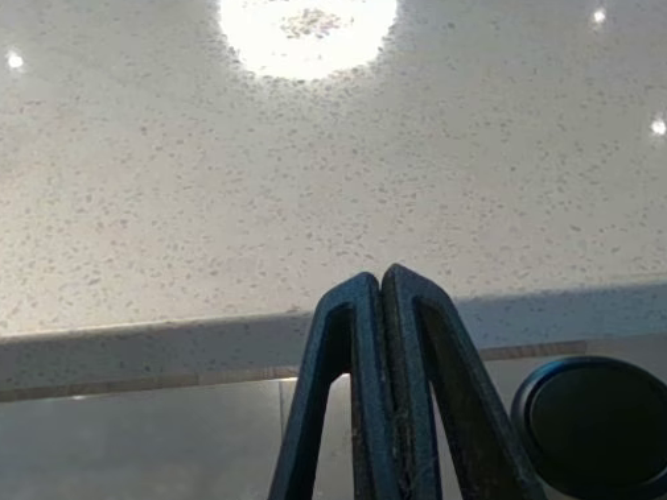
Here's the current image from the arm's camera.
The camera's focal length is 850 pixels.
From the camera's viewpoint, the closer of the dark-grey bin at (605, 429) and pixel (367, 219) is pixel (367, 219).
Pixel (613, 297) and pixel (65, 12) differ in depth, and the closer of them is pixel (613, 297).
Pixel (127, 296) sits 38.2 cm from the camera.
